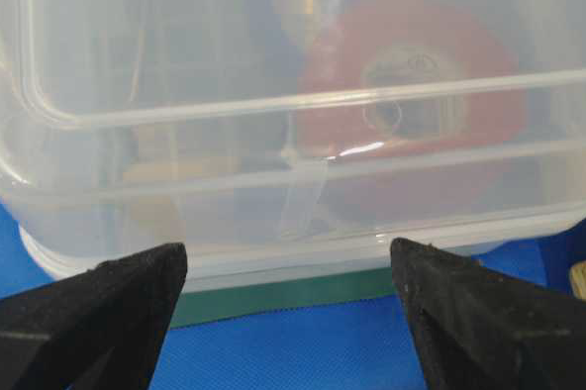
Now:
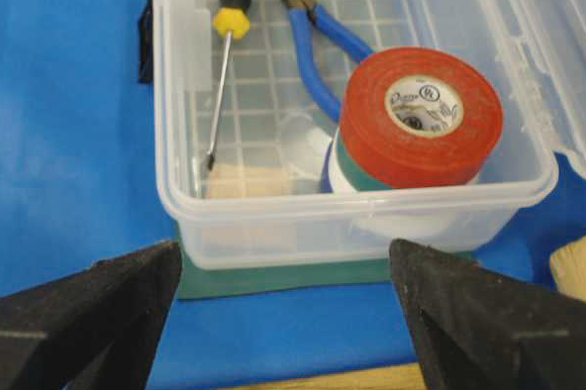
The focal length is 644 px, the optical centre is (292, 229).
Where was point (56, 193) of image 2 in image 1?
out of view
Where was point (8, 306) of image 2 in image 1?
on the gripper
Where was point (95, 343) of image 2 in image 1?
on the gripper
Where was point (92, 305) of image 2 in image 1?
on the gripper
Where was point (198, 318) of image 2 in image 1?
hidden
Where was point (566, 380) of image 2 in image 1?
on the gripper
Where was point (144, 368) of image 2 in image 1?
on the gripper
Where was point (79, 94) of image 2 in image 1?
out of view
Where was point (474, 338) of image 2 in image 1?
on the gripper
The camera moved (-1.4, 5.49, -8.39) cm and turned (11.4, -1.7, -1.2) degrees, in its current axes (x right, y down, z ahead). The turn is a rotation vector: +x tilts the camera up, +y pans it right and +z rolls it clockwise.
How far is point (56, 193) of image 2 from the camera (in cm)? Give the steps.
Match in image 1: out of view, so can't triangulate
Depth ≈ 34.8 cm
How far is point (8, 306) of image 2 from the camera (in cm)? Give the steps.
Match in image 1: it moves with the camera, so can't triangulate
Depth ≈ 10.1 cm
